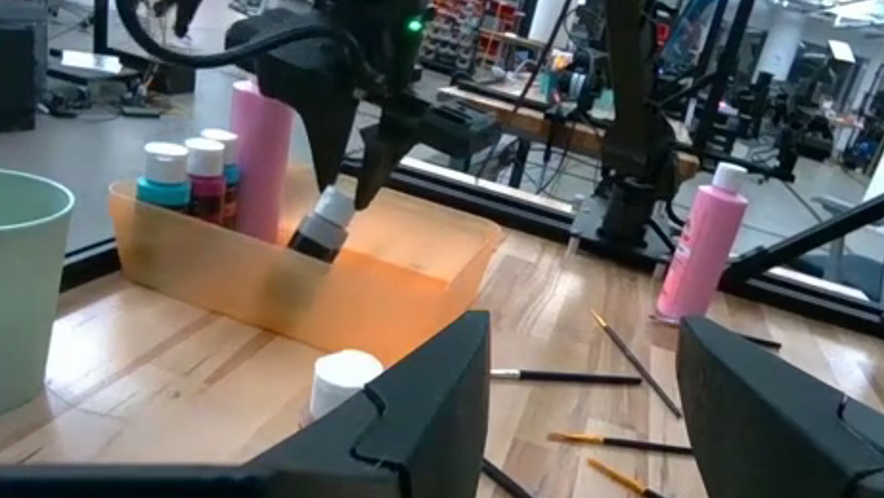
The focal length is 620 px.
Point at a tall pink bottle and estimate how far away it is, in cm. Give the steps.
Pixel: (720, 207)
Opposite edges: (678, 318), (734, 167)
Apparent span = √((734 − 678)² + (318 − 167)²) = 161 px
Real span ≈ 15.9 cm
Distance = focal length × real span / apparent span = 620 × 15.9 / 161 = 61.2 cm
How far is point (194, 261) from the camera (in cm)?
43.0
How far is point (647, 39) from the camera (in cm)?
62.0
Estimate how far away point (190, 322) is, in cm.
42.7
